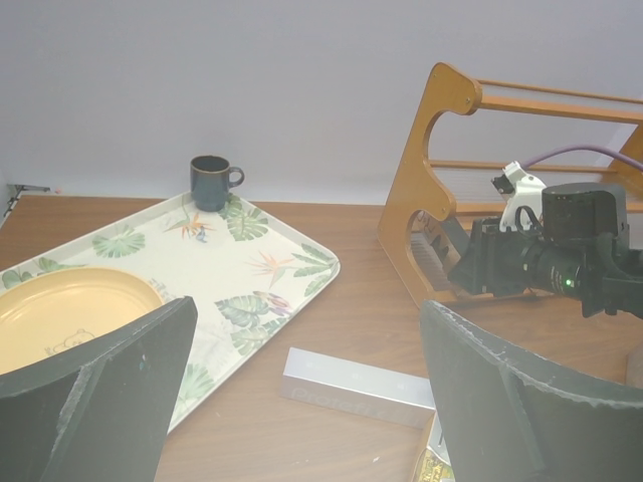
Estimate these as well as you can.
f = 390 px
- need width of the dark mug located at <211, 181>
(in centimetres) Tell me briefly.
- 7.7 centimeters or so.
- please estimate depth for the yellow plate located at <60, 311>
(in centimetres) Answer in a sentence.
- It's about 45.7 centimeters away.
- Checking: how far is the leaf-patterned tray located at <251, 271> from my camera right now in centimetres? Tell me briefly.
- Approximately 57.7 centimeters.
